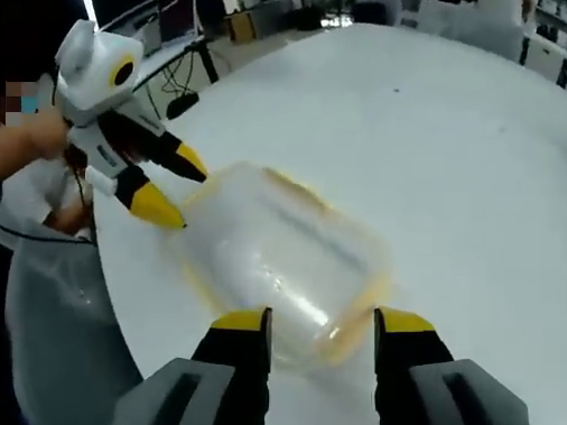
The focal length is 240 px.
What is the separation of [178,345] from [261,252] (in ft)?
0.46

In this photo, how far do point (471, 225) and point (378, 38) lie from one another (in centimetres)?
72.2

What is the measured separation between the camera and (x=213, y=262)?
0.24m

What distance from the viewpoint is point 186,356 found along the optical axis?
0.20m

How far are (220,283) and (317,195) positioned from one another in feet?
0.47

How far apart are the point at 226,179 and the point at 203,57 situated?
0.69m

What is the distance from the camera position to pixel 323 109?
1.212 ft

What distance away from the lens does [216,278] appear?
235 mm

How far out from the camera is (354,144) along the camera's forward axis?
301 millimetres

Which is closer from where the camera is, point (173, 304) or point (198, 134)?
point (173, 304)

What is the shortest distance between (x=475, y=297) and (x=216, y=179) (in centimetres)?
34.0

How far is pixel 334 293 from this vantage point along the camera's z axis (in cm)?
19.8

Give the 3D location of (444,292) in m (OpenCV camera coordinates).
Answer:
(0.139, 0.073, 0.167)

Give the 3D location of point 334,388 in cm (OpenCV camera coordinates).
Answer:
(3.5, 14.4, 15.2)

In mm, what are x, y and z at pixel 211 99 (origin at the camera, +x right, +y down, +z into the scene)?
(-191, -280, 533)

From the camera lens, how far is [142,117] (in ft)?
0.64

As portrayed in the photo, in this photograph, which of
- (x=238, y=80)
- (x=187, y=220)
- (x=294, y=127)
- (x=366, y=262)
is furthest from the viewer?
(x=238, y=80)

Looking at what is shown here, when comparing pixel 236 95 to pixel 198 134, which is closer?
pixel 198 134

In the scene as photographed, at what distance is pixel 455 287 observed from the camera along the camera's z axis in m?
0.16

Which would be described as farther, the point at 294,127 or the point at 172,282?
the point at 294,127

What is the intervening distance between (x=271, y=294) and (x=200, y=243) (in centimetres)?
11.1

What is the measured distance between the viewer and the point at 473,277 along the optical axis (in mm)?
162

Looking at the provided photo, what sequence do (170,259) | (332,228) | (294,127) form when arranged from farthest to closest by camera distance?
(294,127)
(170,259)
(332,228)
